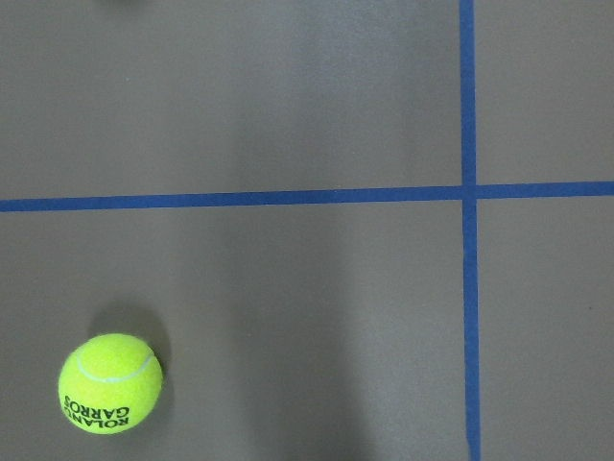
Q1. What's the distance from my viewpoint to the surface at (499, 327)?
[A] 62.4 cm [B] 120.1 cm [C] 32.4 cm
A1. [C] 32.4 cm

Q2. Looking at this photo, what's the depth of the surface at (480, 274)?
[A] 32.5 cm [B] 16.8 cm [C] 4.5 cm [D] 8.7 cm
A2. [A] 32.5 cm

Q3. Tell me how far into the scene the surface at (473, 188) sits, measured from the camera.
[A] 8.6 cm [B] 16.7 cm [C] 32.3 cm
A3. [C] 32.3 cm

